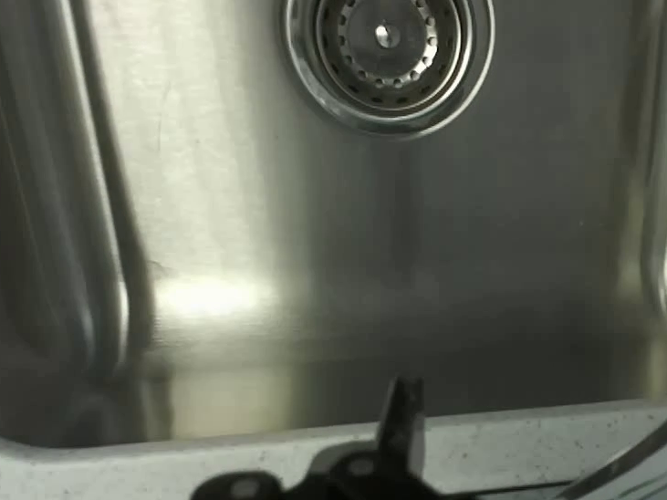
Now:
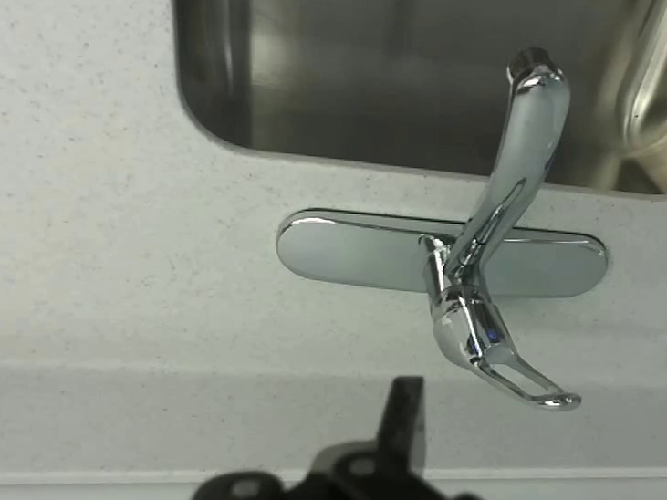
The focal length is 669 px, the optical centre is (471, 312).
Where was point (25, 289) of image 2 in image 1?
out of view
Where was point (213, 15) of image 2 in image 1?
[59, 273]
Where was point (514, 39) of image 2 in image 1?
[482, 225]
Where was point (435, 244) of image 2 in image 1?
out of view
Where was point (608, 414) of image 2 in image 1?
out of view
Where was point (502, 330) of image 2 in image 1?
out of view
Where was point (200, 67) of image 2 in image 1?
[42, 344]
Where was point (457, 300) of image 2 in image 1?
out of view
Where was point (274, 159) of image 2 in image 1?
[99, 459]
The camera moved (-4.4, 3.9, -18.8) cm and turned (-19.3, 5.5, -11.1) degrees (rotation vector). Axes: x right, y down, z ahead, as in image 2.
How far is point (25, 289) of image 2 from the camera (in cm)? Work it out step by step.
Same point in image 1: out of view, so can't triangulate
Depth ≈ 47.4 cm
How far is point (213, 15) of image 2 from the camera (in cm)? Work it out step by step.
Same point in image 1: (59, 273)
Lens distortion: small
Corrected for the turn = (59, 273) rotated by (19.3, -5.5, 11.1) degrees = (-45, -82)
Shift in x = -45 − 213 = -258 px
Pixels from centre = -45 − 471 = -516 px
Depth = (focal length × move right − pixels from centre × move ahead) / shift = (669 × (-4.4) − (-516) × (-18.8)) / (-258) = (-2943.6 − 9700.8) / (-258) = -12644.4 / (-258) = 49.0 cm
